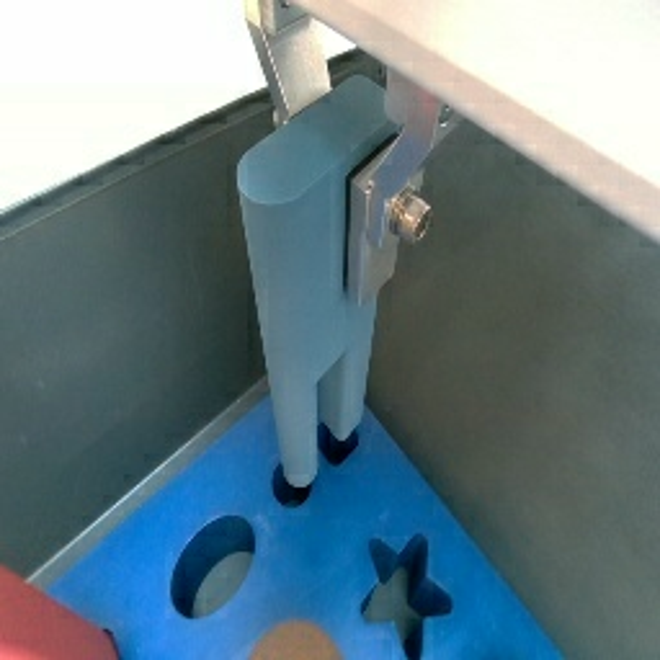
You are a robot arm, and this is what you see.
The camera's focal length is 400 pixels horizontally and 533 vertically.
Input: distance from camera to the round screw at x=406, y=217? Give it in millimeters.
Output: 115 mm
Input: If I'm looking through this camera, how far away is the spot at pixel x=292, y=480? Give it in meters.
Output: 0.217 m
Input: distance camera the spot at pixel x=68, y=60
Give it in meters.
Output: 0.235 m
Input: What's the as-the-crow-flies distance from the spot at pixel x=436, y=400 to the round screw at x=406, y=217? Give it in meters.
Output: 0.173 m
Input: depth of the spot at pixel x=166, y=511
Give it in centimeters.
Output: 21.4 cm
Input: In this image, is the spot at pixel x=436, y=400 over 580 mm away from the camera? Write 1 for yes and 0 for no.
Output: 0
